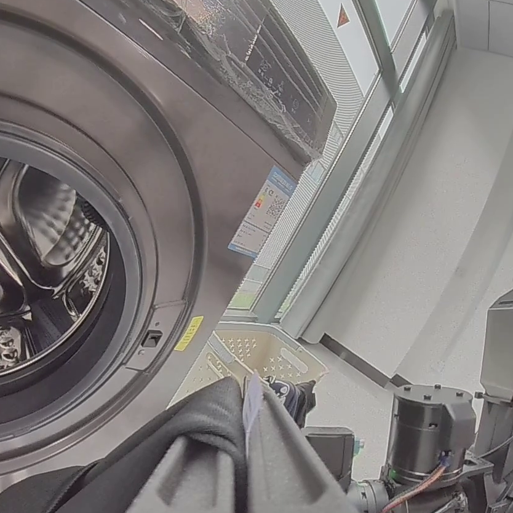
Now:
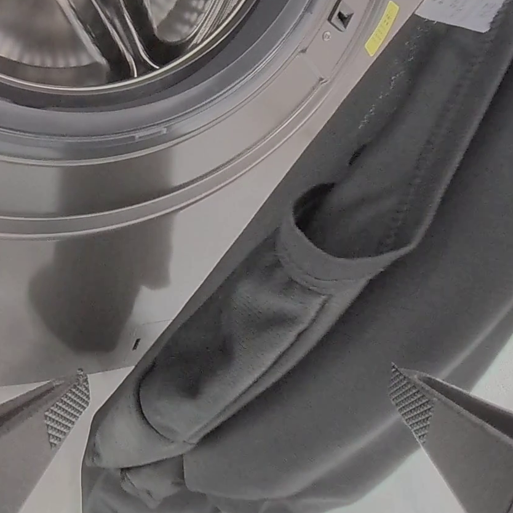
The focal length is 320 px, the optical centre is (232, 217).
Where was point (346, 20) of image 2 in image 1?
[157, 338]
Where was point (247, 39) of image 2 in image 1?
[85, 357]
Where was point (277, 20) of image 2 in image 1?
[100, 356]
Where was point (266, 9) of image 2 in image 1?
[97, 338]
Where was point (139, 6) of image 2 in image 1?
[28, 246]
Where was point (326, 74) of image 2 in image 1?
[146, 369]
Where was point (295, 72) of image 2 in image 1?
[120, 376]
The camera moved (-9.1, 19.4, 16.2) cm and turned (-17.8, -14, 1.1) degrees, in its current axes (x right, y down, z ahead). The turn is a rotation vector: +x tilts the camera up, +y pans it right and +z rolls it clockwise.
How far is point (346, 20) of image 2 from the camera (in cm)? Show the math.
In image 1: (157, 338)
Lens distortion: too large to triangulate
Estimated depth ≈ 24.0 cm
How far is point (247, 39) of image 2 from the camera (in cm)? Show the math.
In image 1: (85, 357)
Lens distortion: too large to triangulate
Estimated depth ≈ 23.7 cm
